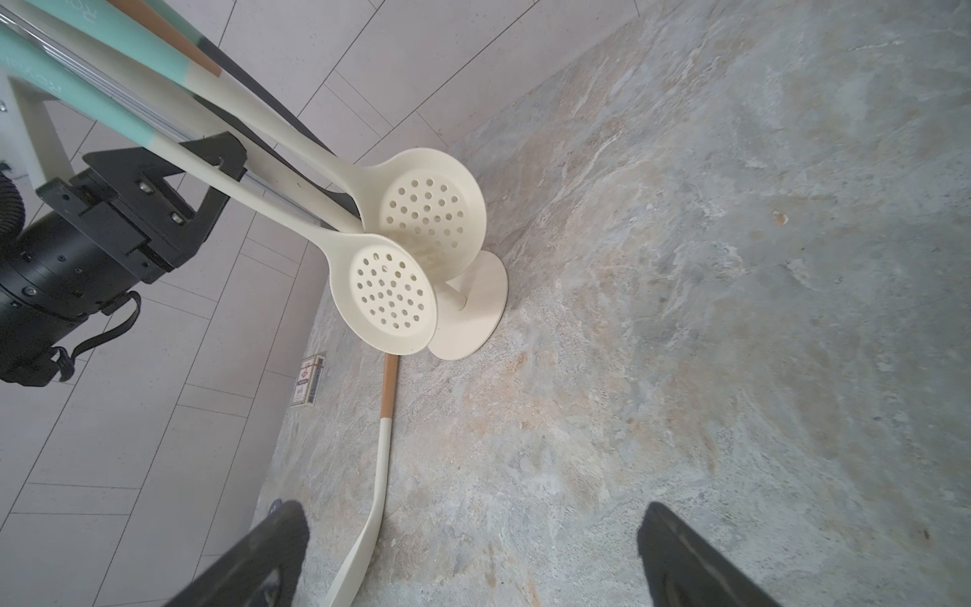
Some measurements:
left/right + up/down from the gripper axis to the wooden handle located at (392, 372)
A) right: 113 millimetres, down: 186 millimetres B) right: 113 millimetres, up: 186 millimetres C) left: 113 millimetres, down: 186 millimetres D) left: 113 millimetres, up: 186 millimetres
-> C) left: 113 millimetres, down: 186 millimetres
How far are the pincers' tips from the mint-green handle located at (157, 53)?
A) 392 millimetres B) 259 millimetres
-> B) 259 millimetres
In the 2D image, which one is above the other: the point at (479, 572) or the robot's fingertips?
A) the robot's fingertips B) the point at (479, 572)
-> A) the robot's fingertips
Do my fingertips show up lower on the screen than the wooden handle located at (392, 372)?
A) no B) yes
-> B) yes
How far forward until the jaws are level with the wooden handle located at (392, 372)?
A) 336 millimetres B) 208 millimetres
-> A) 336 millimetres
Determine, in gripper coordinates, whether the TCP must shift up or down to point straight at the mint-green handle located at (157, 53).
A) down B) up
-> B) up
